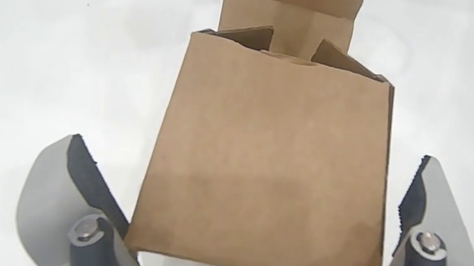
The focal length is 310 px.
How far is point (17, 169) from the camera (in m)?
0.165
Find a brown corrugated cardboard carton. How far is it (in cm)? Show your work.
Position in the image: (265, 175)
Endpoints: (170, 100), (388, 139)
Apparent size = √((388 - 170)² + (139 - 100)²) = 221 px
Physical size ≈ 8.3 cm
Distance = focal length · physical size / apparent size = 310 · 8.3 / 221 = 11.6 cm
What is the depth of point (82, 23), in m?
0.201
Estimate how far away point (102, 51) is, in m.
0.197
